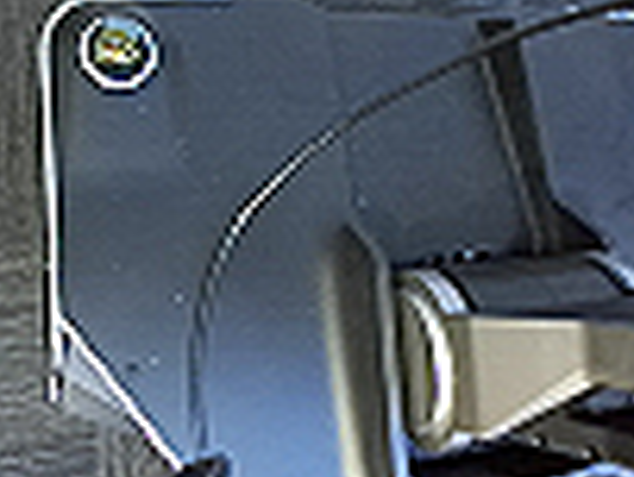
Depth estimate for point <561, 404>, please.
30 centimetres.
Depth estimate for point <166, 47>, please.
43 centimetres.
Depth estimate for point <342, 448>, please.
40 centimetres.
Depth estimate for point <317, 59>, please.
47 centimetres.
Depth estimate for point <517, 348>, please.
31 centimetres.
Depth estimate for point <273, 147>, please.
44 centimetres.
